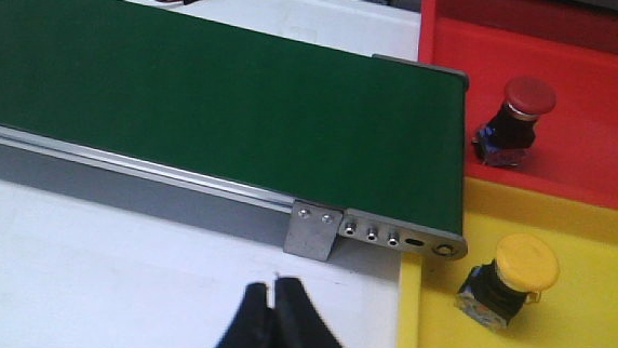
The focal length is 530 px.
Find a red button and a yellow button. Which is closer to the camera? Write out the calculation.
Red button: at (515, 119), depth ≈ 41.0 cm
Yellow button: at (510, 276), depth ≈ 31.8 cm
Compare the depths: 31.8 < 41.0
Answer: yellow button
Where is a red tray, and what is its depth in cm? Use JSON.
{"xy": [564, 38], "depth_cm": 55.9}
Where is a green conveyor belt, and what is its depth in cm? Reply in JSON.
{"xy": [198, 104], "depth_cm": 38.2}
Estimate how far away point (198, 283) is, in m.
0.378
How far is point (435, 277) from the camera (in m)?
0.394
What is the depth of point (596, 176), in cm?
46.0
